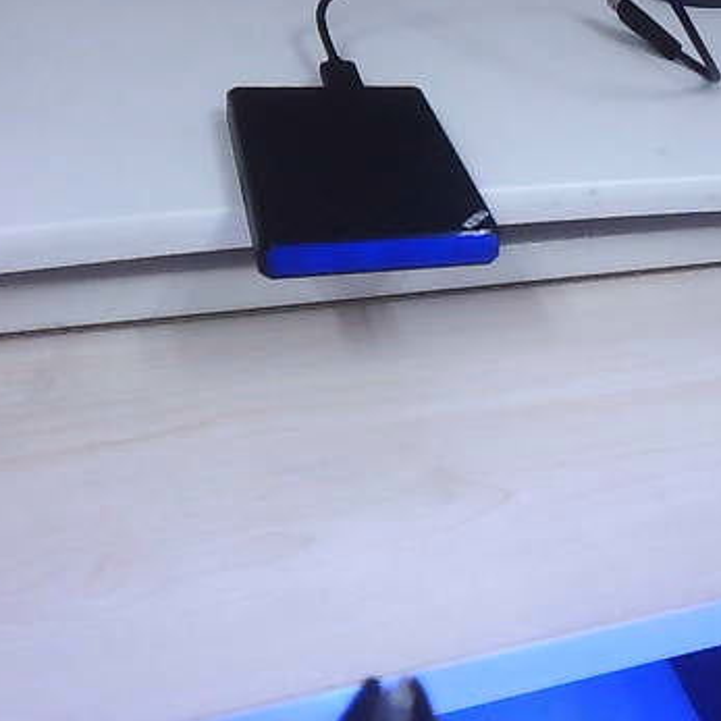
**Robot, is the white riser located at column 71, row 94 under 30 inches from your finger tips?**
Yep

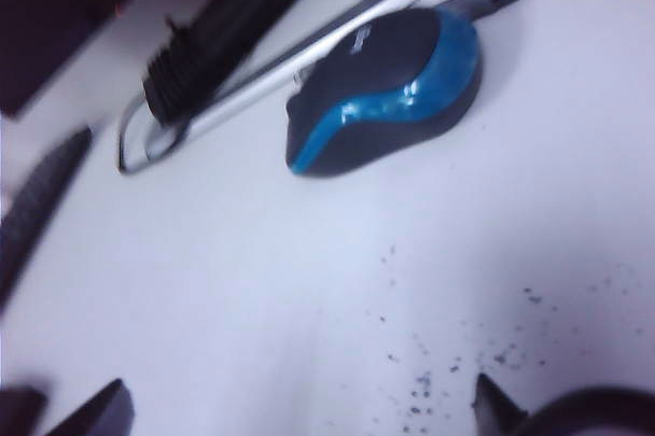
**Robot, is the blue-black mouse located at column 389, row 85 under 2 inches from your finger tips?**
Nope

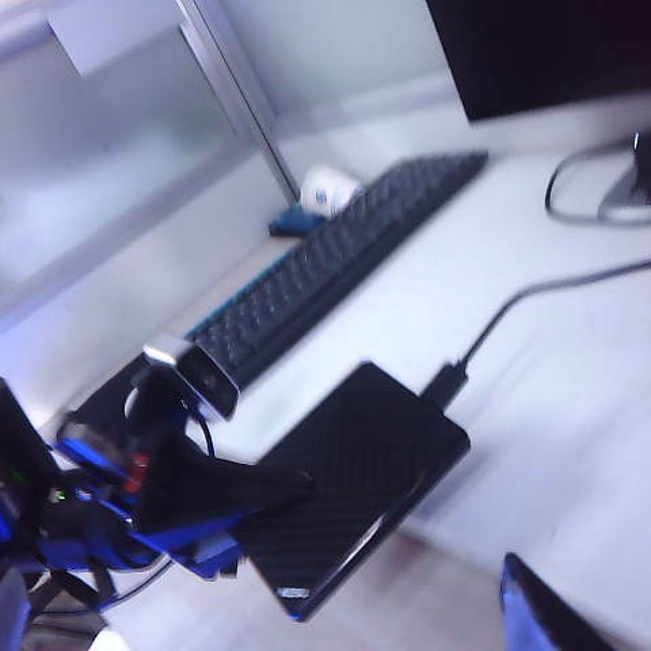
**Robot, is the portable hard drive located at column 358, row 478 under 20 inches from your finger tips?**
Yep

